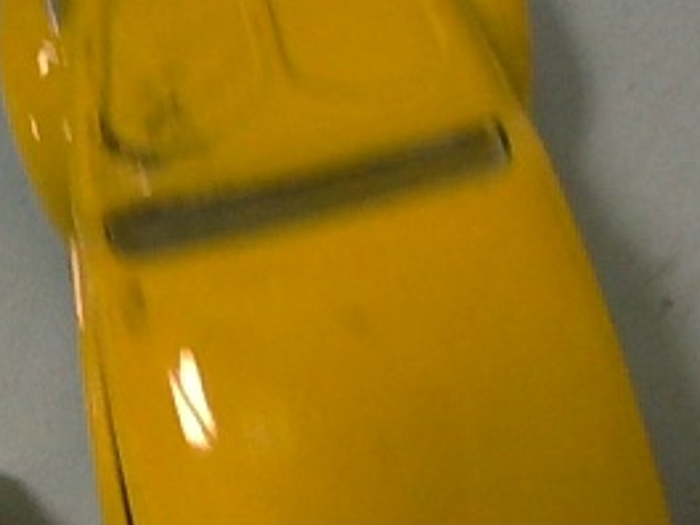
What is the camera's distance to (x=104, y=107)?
3.38 inches

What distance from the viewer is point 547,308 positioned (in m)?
0.087

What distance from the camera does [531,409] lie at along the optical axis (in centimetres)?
8.4

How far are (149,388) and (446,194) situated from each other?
1.11 inches

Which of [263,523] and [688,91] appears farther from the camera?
[688,91]

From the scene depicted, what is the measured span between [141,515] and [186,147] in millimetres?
29

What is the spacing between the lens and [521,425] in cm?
8.3

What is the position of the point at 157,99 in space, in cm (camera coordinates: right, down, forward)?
(-1.6, -1.3, 8.6)

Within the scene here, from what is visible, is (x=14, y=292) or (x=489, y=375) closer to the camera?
(x=489, y=375)

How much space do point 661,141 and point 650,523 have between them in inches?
1.80

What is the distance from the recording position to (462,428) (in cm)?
8.2

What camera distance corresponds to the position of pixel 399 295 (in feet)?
0.272

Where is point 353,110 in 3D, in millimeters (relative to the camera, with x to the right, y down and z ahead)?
(0, -12, 87)

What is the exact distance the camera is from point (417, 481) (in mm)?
80

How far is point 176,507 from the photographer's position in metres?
0.079

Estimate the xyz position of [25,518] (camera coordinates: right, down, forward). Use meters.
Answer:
(-0.032, 0.025, 0.103)

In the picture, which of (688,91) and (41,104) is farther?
(688,91)

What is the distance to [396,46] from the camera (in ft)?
0.293

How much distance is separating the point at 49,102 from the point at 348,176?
28mm
